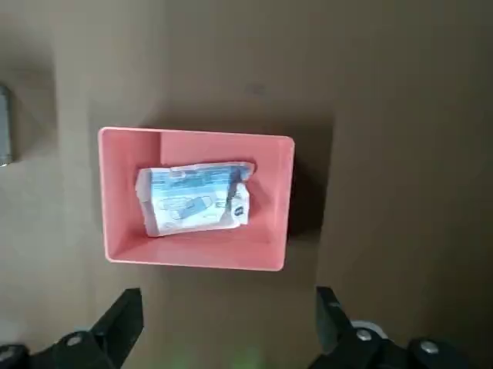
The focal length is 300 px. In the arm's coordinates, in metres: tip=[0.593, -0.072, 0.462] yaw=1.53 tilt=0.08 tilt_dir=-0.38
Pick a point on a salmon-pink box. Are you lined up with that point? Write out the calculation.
Salmon-pink box: pixel (277, 199)
Where the gripper would land: (249, 176)
Error right in the picture ≈ 0.050 m
Error up in the picture ≈ -0.043 m
Picture right, in the arm's axes = (cos(yaw), sin(yaw)) = (cos(1.53), sin(1.53)) = (0.041, 0.999)
Picture up, in the arm's axes = (-sin(yaw), cos(yaw)) = (-0.999, 0.041)
Move = error right × picture right + error up × picture up = 0.050 × (0.041, 0.999) + (-0.043) × (-0.999, 0.041) = (0.045, 0.048) m
New position = tip + move = (0.593, -0.072) + (0.045, 0.048) = (0.638, -0.024) m
Length of the move = √(0.045² + 0.048²) = 0.066 m
Lined up (within 0.02 m)? 0.066 ≥ 0.02, so no
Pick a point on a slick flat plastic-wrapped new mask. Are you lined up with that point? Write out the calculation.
Slick flat plastic-wrapped new mask: pixel (197, 197)
Where the gripper would land: (249, 176)
Error right in the picture ≈ -0.087 m
Error up in the picture ≈ -0.034 m
Picture right, in the arm's axes = (cos(yaw), sin(yaw)) = (cos(1.53), sin(1.53)) = (0.041, 0.999)
Picture up, in the arm's axes = (-sin(yaw), cos(yaw)) = (-0.999, 0.041)
Move = error right × picture right + error up × picture up = -0.087 × (0.041, 0.999) + (-0.034) × (-0.999, 0.041) = (0.030, -0.088) m
New position = tip + move = (0.593, -0.072) + (0.030, -0.088) = (0.623, -0.160) m
Length of the move = √(0.030² + (-0.088)²) = 0.093 m
Lined up (within 0.02 m)? 0.093 ≥ 0.02, so no
